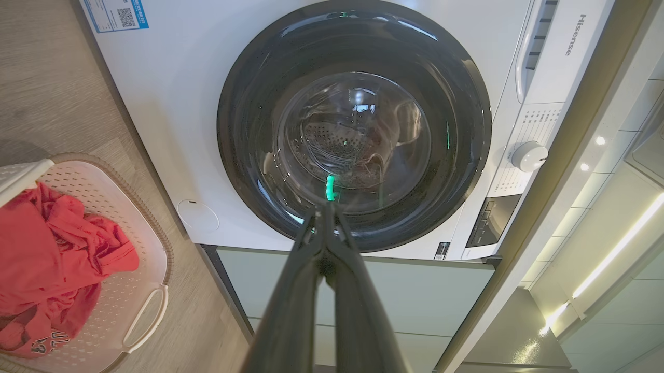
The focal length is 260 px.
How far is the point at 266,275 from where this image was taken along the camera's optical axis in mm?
787

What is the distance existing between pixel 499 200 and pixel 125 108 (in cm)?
79.1

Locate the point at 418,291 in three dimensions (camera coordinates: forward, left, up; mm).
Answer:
(728, -253, -325)

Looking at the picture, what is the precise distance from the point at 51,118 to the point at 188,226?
37.8 cm

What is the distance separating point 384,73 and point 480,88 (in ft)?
0.46

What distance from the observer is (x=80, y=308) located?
0.40m

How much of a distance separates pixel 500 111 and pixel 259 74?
38.9 centimetres

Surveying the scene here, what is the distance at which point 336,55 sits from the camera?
38.8 centimetres

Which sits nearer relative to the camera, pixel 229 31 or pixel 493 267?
pixel 229 31

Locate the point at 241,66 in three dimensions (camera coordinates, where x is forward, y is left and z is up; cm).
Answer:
(39.2, 13.8, 17.6)

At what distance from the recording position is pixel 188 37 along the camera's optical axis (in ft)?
1.33

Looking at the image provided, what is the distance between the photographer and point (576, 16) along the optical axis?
1.046ft

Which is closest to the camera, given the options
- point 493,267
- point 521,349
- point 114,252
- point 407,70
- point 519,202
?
point 407,70

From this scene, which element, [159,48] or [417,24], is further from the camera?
[159,48]

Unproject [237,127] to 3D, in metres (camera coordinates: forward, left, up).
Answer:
(0.452, 0.166, 0.092)

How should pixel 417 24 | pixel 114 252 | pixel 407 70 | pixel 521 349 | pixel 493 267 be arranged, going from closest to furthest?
1. pixel 417 24
2. pixel 407 70
3. pixel 114 252
4. pixel 493 267
5. pixel 521 349

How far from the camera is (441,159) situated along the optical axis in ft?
1.46

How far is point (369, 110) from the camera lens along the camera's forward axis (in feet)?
1.48

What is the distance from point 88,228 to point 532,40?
2.330 ft

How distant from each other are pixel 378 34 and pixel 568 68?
0.28 m

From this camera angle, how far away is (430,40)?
331mm

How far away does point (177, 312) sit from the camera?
711mm

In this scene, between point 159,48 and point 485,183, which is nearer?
point 159,48
